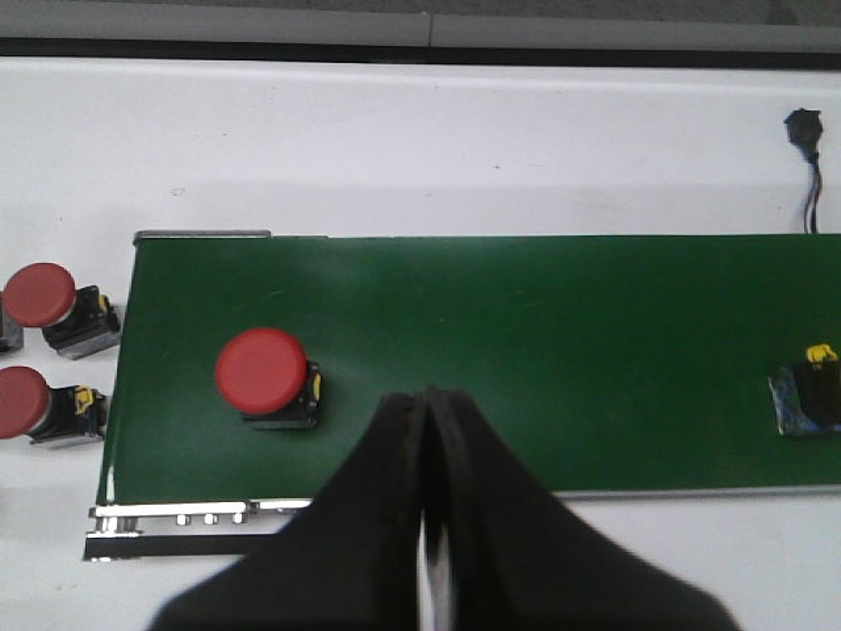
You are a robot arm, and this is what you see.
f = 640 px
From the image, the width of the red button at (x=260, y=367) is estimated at 1.7 inches.
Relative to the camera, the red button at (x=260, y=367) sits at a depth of 12.1 inches.
